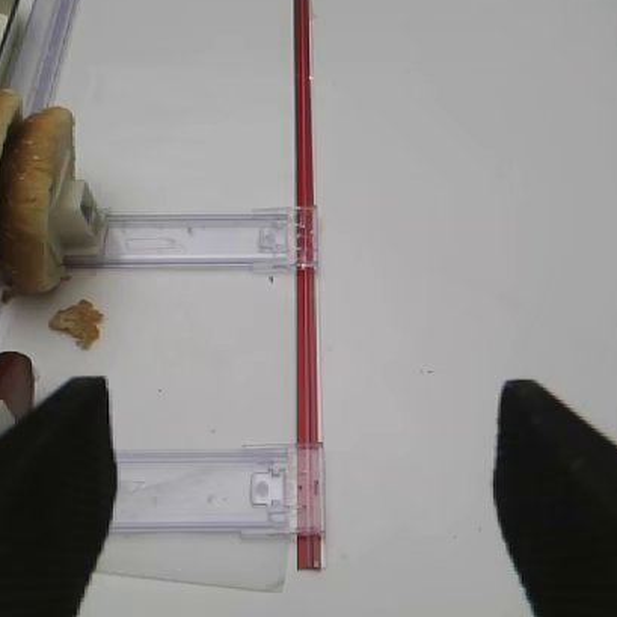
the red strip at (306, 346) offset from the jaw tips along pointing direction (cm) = 20.9
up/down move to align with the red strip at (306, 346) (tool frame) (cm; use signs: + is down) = 10.7
